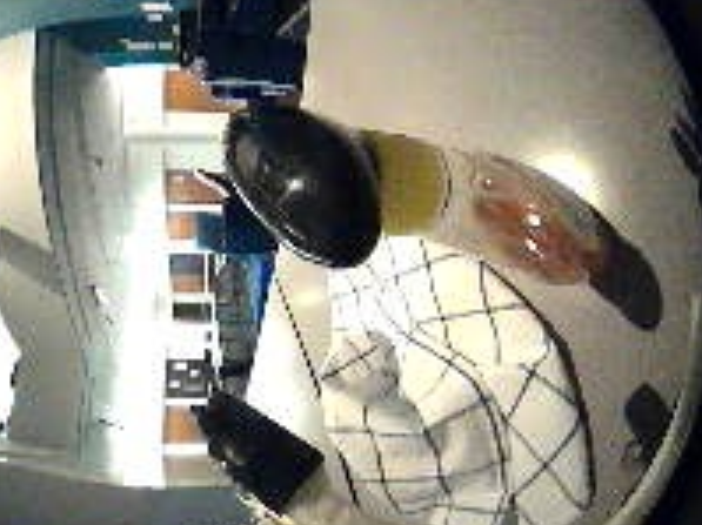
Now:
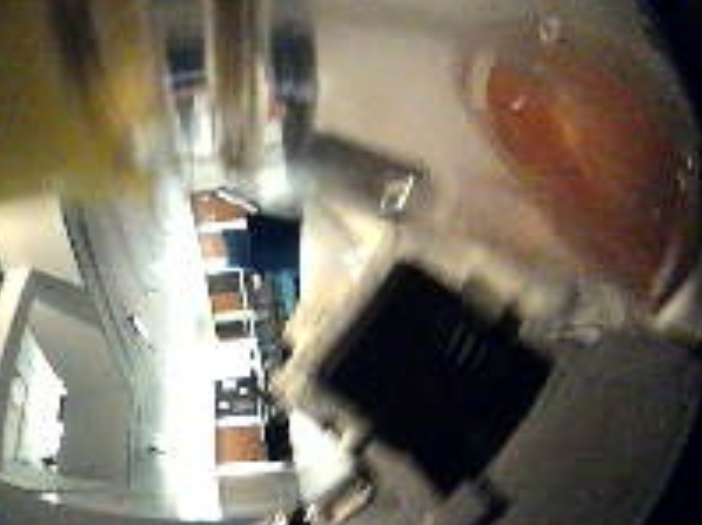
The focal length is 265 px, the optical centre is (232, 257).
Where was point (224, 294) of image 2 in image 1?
[185, 275]
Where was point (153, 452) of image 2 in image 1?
[102, 424]
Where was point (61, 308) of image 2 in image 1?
[28, 273]
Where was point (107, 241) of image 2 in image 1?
[79, 209]
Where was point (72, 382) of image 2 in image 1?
[28, 348]
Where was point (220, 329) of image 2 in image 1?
[178, 310]
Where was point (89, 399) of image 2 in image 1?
[45, 368]
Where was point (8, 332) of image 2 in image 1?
out of view
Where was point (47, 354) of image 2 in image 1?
[7, 317]
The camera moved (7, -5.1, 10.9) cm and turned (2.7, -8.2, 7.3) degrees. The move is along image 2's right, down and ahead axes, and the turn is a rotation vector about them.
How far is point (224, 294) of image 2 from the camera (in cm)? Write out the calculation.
In image 1: (185, 275)
Lens distortion: small
With the camera's turn undone = (185, 275) rotated by (-2.7, 8.2, -7.3) degrees = (227, 291)
Disparity in x = 227 - 224 = 3 px, too small to triangulate
Depth ~ 583.7 cm
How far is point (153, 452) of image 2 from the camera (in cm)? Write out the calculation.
In image 1: (102, 424)
Lens distortion: too large to triangulate
Depth ~ 362.9 cm
